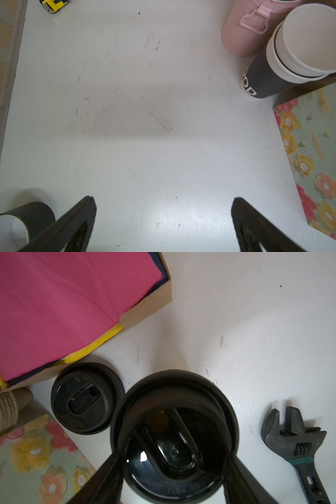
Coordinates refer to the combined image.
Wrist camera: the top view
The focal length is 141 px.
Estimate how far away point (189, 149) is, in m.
0.278
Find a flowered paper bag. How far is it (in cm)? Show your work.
Pixel: (322, 163)
Edge pixels: (319, 88), (319, 231)
Size in the image = 231 - 88 = 143 px
Actual size ≈ 21.8 cm
Distance = focal length * actual size / size in the image = 141 * 21.8 / 143 = 21.5 cm
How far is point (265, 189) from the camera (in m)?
0.263
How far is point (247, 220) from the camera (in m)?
0.078
